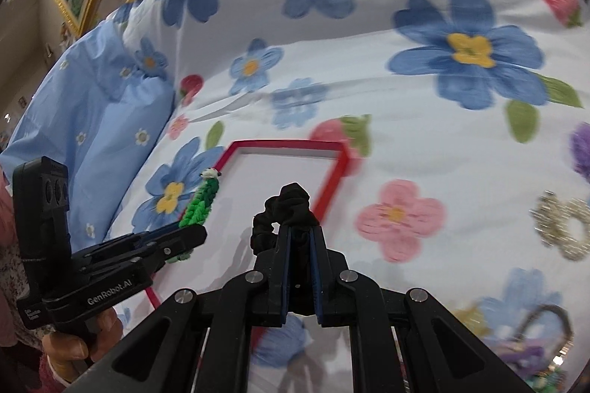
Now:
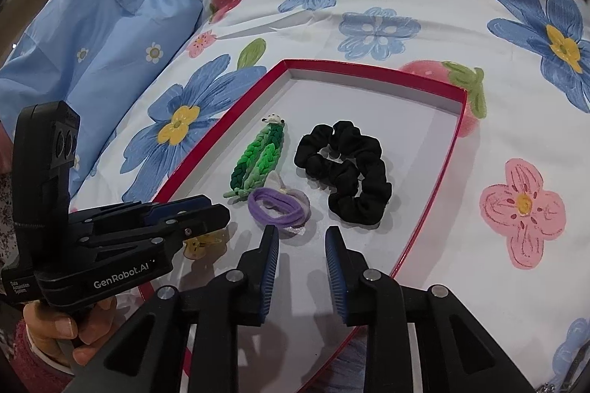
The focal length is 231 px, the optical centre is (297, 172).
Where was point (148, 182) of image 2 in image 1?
hidden
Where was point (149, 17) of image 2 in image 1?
[133, 106]
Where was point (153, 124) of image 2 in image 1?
[151, 198]
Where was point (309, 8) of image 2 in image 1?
[250, 91]
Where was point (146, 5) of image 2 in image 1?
[128, 93]
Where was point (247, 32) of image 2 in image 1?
[210, 115]
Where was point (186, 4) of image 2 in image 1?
[160, 91]
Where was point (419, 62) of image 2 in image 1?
[324, 123]
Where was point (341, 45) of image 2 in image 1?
[274, 119]
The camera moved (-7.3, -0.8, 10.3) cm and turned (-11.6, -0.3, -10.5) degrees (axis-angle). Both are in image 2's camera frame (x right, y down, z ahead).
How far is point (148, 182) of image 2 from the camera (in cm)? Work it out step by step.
Same point in image 1: hidden, so can't triangulate
Depth by eye ~ 26.6 cm
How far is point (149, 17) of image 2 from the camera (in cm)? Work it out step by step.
Same point in image 1: (133, 106)
Lens distortion: too large to triangulate
Depth by eye ~ 38.7 cm
